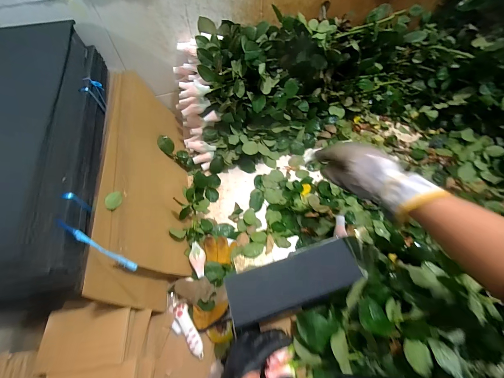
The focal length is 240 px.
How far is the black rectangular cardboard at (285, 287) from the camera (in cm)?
39.1
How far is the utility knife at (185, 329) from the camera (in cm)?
50.0
